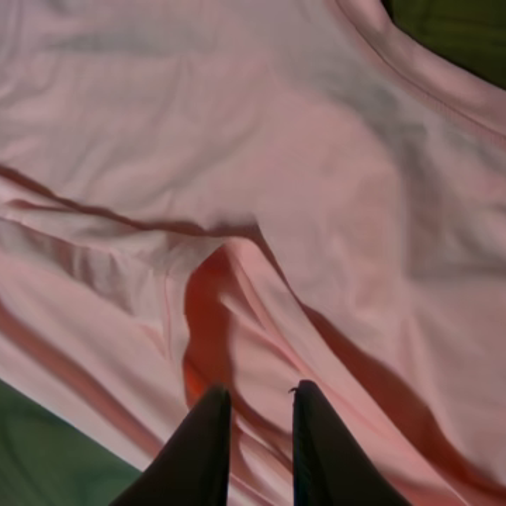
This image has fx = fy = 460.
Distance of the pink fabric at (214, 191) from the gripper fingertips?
169 millimeters
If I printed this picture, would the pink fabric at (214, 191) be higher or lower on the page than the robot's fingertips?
higher
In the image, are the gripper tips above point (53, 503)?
yes
